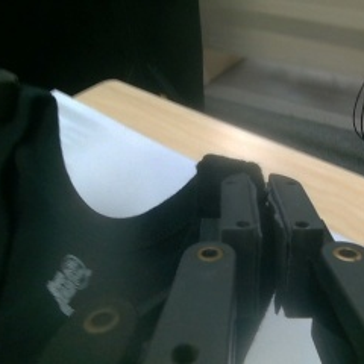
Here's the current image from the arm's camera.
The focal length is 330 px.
Q1. Which would the camera see as farther away: the spot at pixel (331, 172) or the spot at pixel (257, 49)?
A) the spot at pixel (257, 49) B) the spot at pixel (331, 172)
A1. A) the spot at pixel (257, 49)

Q2. Tell me the distance from the viewpoint to the spot at pixel (156, 163).
A) 0.789 m B) 0.395 m
A2. B) 0.395 m

Q3. quick q: the spot at pixel (332, 17) under 2 m from the cam?
A) Yes B) No
A3. A) Yes

Q4. Which one is farther, camera-wise: the spot at pixel (293, 50) or the spot at pixel (109, 202)?
A) the spot at pixel (293, 50) B) the spot at pixel (109, 202)
A4. A) the spot at pixel (293, 50)

